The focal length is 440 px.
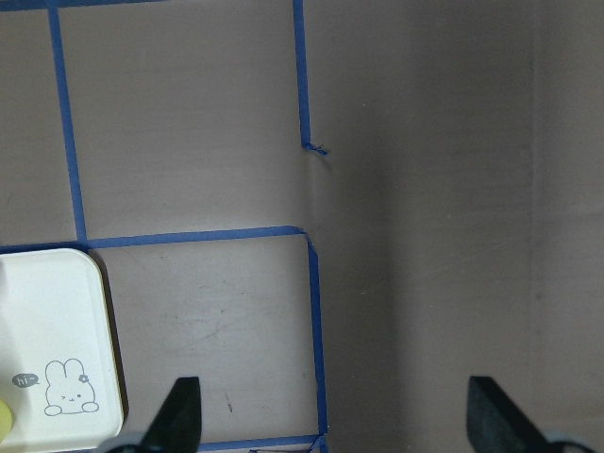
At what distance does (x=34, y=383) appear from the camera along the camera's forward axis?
0.477 m

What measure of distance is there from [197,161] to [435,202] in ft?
0.825

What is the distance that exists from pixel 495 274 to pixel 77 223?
44.7cm

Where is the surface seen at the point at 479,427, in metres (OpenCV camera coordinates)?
(0.055, 0.062, 0.136)

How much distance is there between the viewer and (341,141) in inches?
17.72

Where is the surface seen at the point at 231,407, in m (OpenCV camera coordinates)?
(-0.081, 0.199, 0.487)

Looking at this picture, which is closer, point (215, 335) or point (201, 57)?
point (201, 57)

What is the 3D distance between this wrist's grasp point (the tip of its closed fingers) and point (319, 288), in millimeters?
311

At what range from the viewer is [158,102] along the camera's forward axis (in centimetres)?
44.0

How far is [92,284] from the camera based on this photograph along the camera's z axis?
0.462m

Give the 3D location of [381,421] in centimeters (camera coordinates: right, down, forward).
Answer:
(8.8, 21.8, 49.5)

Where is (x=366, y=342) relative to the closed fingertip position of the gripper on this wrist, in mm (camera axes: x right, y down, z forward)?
(56, 68, 321)

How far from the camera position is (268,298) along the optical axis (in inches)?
18.55

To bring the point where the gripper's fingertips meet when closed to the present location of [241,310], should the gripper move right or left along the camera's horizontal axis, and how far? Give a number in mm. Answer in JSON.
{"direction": "left", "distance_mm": 81}

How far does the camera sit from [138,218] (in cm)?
45.5

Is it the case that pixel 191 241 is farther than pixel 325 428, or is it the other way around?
pixel 325 428

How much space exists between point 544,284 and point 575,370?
11.0 cm

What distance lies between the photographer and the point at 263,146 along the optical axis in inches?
17.68

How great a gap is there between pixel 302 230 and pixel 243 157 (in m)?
0.098

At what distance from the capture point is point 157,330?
472 millimetres

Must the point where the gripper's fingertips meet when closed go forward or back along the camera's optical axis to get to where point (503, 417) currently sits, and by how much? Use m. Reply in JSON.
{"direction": "back", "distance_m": 0.040}

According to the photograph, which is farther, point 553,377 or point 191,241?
point 553,377

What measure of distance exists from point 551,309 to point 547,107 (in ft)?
0.714

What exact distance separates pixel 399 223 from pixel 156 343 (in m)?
0.293

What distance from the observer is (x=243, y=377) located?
19.01 inches
